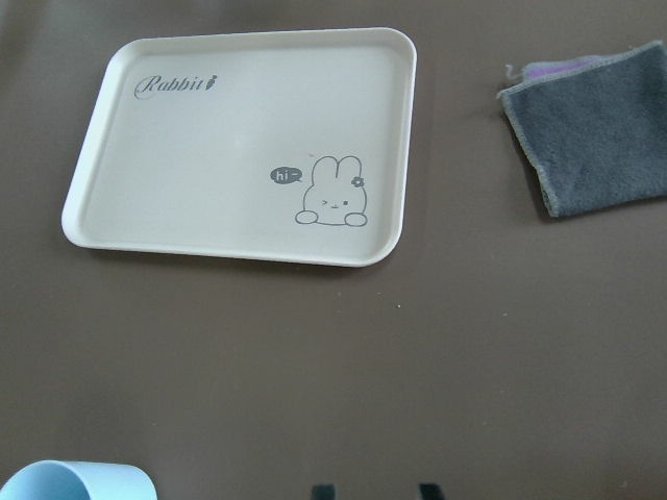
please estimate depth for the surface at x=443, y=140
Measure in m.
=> It's roughly 0.394 m from the lens.
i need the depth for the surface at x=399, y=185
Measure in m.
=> Estimated at 0.380 m.
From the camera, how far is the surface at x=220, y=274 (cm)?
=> I'd estimate 39.8 cm.
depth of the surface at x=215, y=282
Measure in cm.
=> Its depth is about 39.7 cm.
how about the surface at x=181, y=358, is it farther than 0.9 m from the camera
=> No.
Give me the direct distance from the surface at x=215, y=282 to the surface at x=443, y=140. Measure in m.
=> Straight line: 0.221 m.
